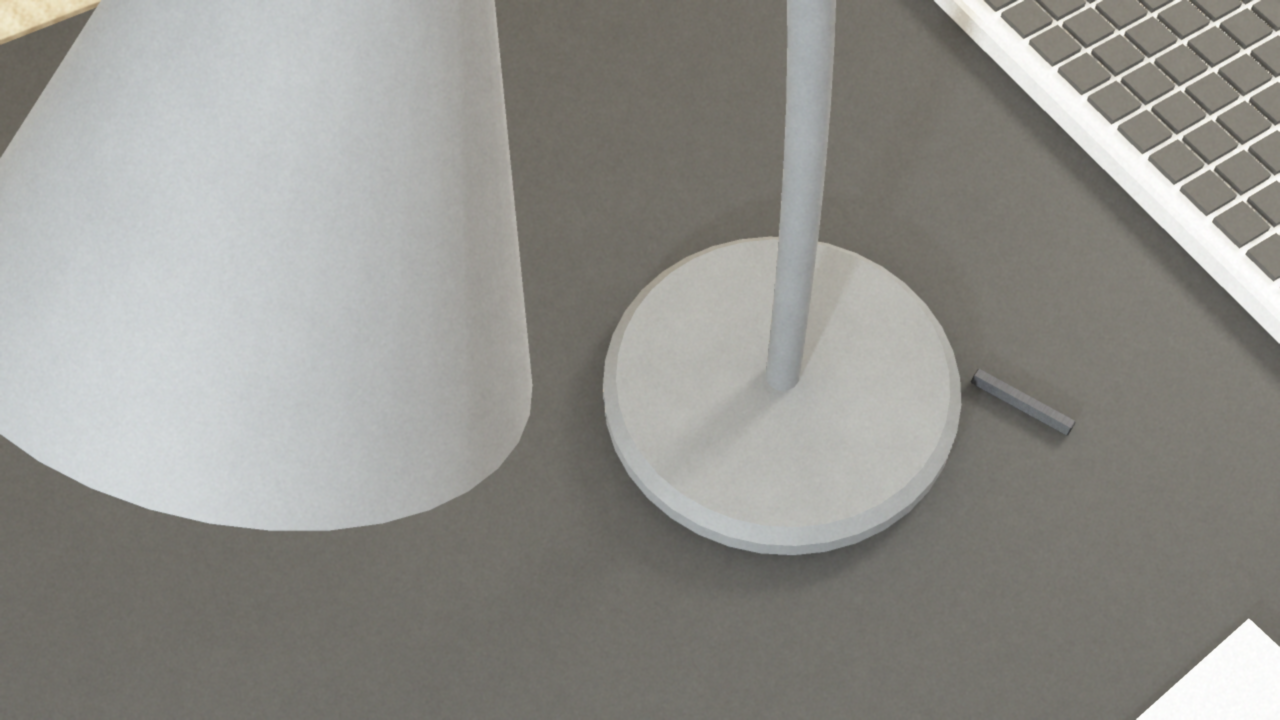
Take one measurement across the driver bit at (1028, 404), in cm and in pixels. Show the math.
True size ≈ 4.2 cm
Opposite edges: (974, 375), (1071, 428)
Size in pixels = √((1071 − 974)² + (428 − 375)²) = 111 px
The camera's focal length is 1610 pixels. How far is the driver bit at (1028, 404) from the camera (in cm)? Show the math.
Depth = focal length × true size / size in pixels = 1610 × 4.2 / 111 = 60.9 cm
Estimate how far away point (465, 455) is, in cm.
27.1
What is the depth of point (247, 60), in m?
0.23
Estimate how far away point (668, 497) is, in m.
0.59
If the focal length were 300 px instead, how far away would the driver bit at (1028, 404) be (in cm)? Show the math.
Depth = focal length × true size / size in pixels = 300 × 4.2 / 111 = 11.4 cm
